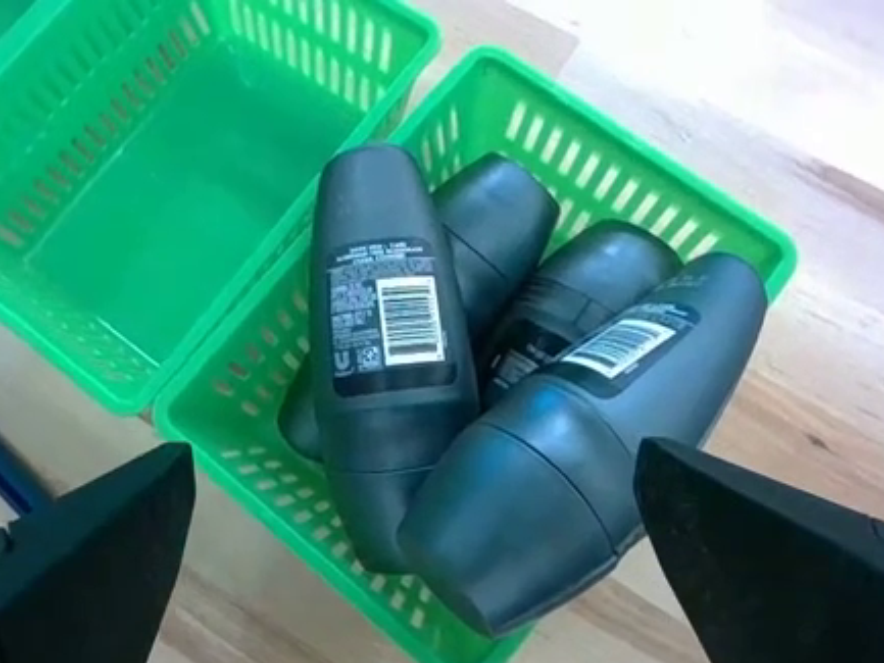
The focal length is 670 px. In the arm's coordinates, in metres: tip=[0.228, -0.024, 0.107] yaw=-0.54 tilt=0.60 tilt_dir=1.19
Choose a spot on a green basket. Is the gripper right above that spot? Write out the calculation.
Green basket: at (264, 433)
Where the gripper would land: (438, 490)
Offset right in the picture ~ -0.058 m
Offset up in the picture ~ 0.022 m
Picture right, in the arm's axes = (cos(yaw), sin(yaw)) = (cos(-0.54), sin(-0.54)) = (0.858, -0.514)
Picture up, in the arm's axes = (-sin(yaw), cos(yaw)) = (0.514, 0.858)
Move = offset right * picture right + offset up * picture up = -0.058 * (0.858, -0.514) + 0.022 * (0.514, 0.858) = (-0.038, 0.049) m
New position = tip + move = (0.228, -0.024) + (-0.038, 0.049) = (0.190, 0.025) m
Length of the move = sqrt((-0.038)**2 + 0.049**2) = 0.062 m
Lined up (within 0.02 m)? 0.062 >= 0.02, so no
